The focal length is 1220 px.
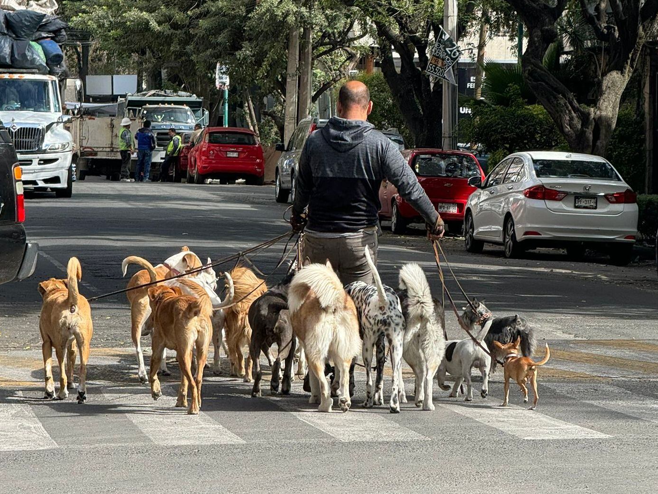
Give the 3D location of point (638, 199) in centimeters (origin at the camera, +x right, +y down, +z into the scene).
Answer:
(535, -82, 2102)

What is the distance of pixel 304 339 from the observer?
7988mm

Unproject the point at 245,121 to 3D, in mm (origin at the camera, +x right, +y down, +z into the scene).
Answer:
(-4357, -6592, 63833)

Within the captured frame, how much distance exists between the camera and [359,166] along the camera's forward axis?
8.50 metres

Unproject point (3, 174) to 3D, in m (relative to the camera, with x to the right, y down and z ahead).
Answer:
(-2.60, -0.58, 9.71)

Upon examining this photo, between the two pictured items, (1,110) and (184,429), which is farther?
(1,110)

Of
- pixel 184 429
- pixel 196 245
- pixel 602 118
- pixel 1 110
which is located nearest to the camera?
pixel 184 429

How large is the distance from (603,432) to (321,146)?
9.03ft

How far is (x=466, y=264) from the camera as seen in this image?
61.0 feet

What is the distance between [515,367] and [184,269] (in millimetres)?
2898

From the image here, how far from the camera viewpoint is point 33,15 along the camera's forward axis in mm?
28746

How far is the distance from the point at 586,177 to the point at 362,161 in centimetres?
1167

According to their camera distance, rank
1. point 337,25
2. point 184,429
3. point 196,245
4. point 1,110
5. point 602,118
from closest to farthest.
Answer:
point 184,429 < point 196,245 < point 602,118 < point 1,110 < point 337,25

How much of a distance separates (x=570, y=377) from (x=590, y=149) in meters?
14.3

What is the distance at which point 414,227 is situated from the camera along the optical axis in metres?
25.0

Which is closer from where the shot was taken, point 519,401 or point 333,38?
point 519,401

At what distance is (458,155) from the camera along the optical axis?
2428 centimetres

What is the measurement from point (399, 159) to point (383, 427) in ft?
6.48

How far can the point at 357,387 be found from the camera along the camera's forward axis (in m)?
9.22

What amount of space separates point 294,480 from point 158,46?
4705cm

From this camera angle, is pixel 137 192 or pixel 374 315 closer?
pixel 374 315

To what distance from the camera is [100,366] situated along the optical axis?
32.7 feet

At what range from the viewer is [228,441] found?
7.09m
